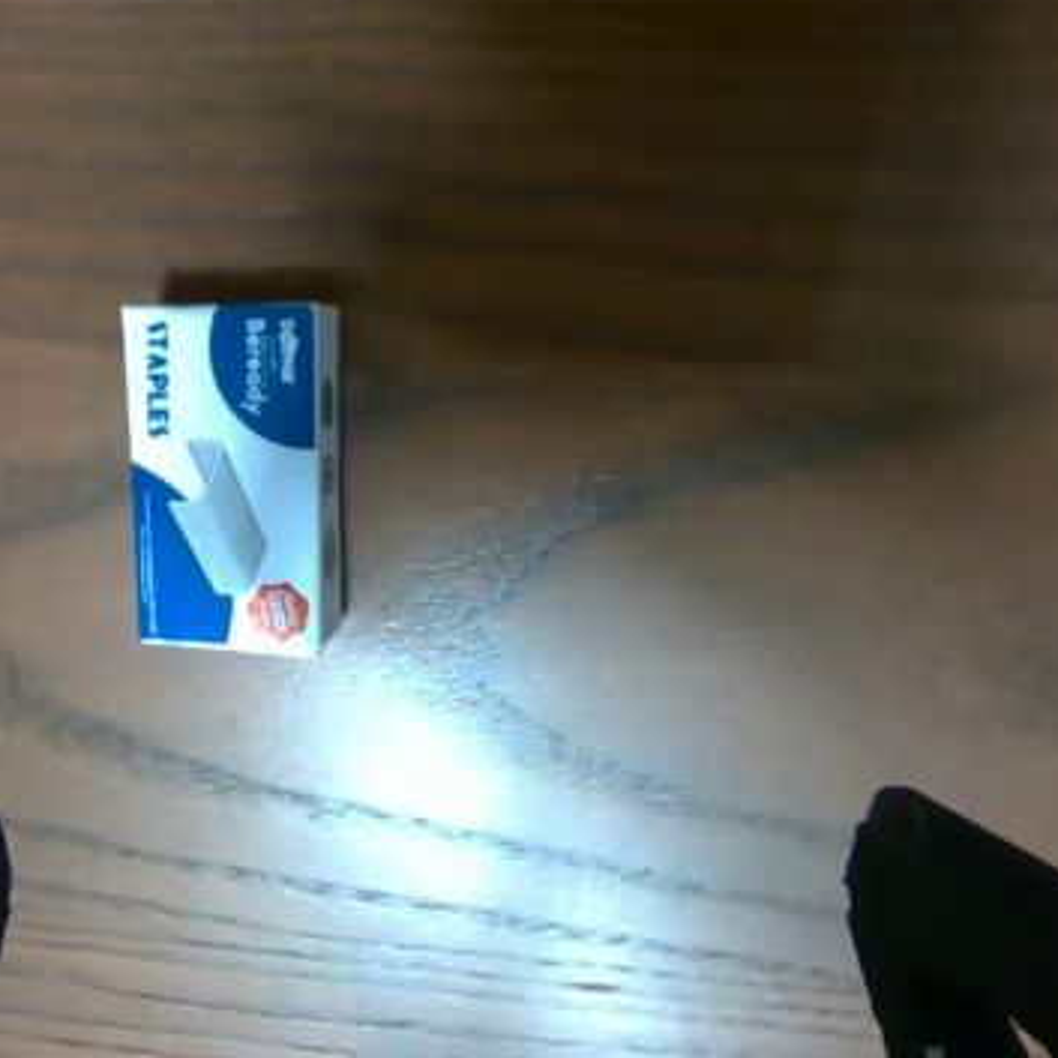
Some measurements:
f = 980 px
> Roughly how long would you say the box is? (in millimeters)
51 mm
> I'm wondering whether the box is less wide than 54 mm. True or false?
True
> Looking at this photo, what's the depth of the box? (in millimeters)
140 mm
